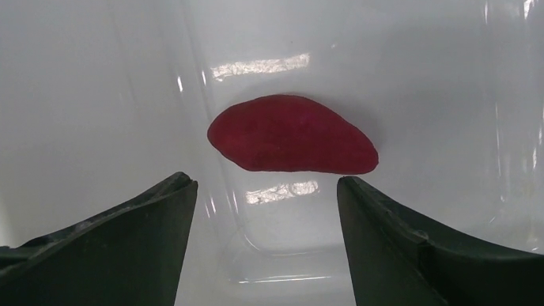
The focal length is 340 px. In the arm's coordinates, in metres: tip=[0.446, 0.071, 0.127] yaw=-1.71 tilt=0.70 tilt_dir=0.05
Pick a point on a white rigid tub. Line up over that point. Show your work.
White rigid tub: at (107, 43)
Going straight down, the gripper lands at: (283, 144)
Gap right in the image: about -0.143 m
Gap up in the image: about 0.066 m
Image right, in the arm's axes = (cos(yaw), sin(yaw)) = (cos(-1.71), sin(-1.71)) = (-0.139, -0.990)
Image up, in the arm's axes = (-sin(yaw), cos(yaw)) = (0.990, -0.139)
Move = gap right * image right + gap up * image up = -0.143 * (-0.139, -0.990) + 0.066 * (0.990, -0.139) = (0.085, 0.132) m
New position = tip + move = (0.446, 0.071) + (0.085, 0.132) = (0.531, 0.203) m
Distance to move = sqrt(0.085^2 + 0.132^2) = 0.157 m
Lined up already (within 0.02 m)? 0.157 >= 0.02, so no
